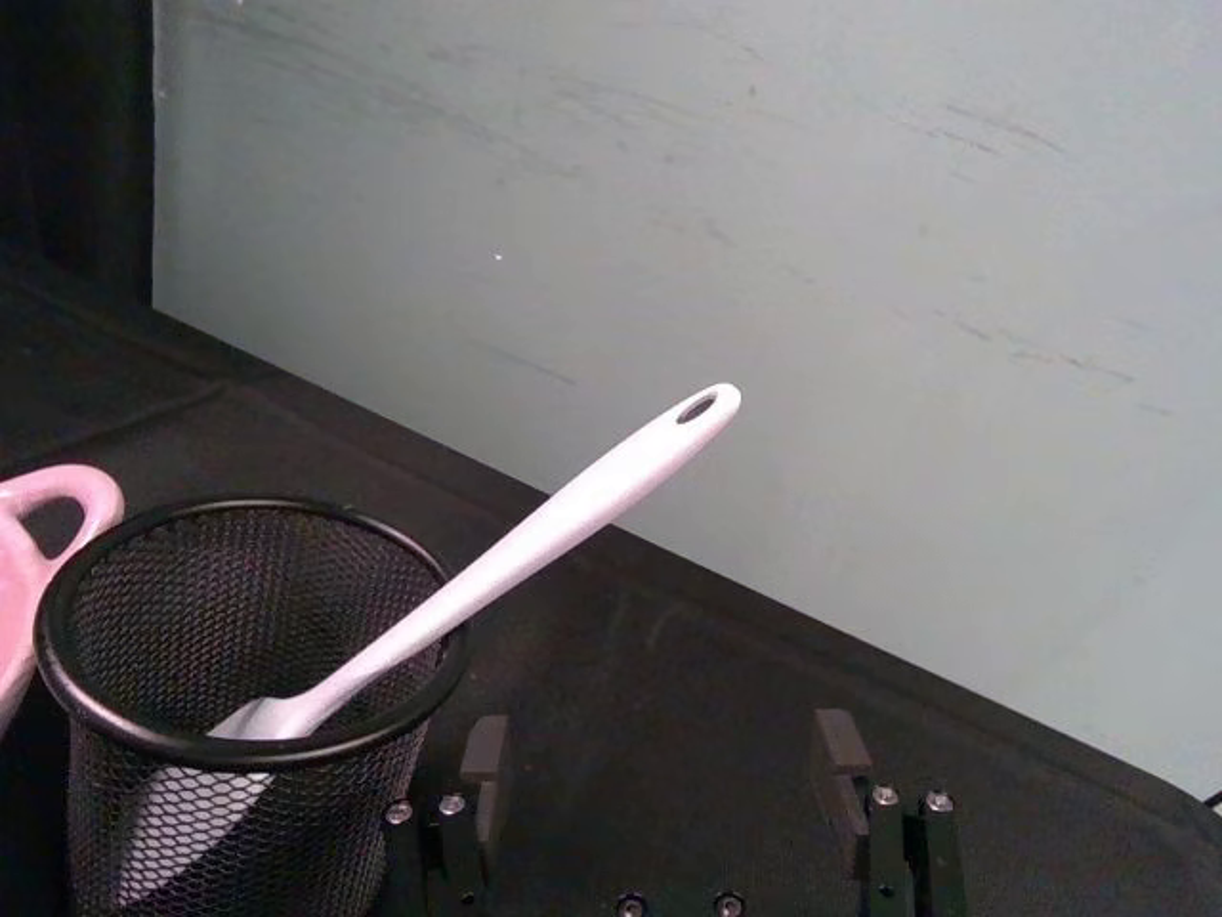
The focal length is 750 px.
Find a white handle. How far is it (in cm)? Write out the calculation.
Location: (669, 440)
Endpoints: (313, 709), (737, 390)
Size in the image = sqrt((737 - 313)**2 + (709 - 390)**2) = 531 px
Actual size ~ 12.6 cm
Depth = focal length * actual size / size in the image = 750 * 12.6 / 531 = 17.8 cm
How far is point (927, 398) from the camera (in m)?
0.657
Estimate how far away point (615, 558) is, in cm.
40.7
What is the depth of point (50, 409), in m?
0.372
